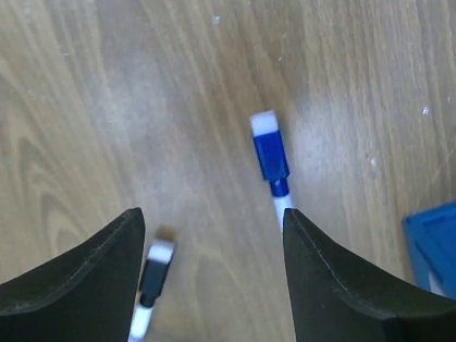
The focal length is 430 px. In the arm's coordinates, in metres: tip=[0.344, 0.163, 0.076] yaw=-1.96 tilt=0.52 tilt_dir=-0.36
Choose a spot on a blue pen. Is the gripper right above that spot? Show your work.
Blue pen: pixel (268, 144)
Spot straight below the gripper: (218, 159)
Gap right in the picture ≈ 0.023 m
Gap up in the picture ≈ 0.012 m
Picture right, in the arm's axes = (cos(yaw), sin(yaw)) = (cos(-1.96), sin(-1.96)) = (-0.379, -0.925)
Picture up, in the arm's axes = (-sin(yaw), cos(yaw)) = (0.925, -0.379)
Move = gap right × picture right + gap up × picture up = 0.023 × (-0.379, -0.925) + 0.012 × (0.925, -0.379) = (0.002, -0.026) m
Target = tip + move = (0.344, 0.163) + (0.002, -0.026) = (0.346, 0.137) m
Length of the move = √(0.002² + (-0.026)²) = 0.026 m
Lined up (within 0.02 m)? 0.026 ≥ 0.02, so no
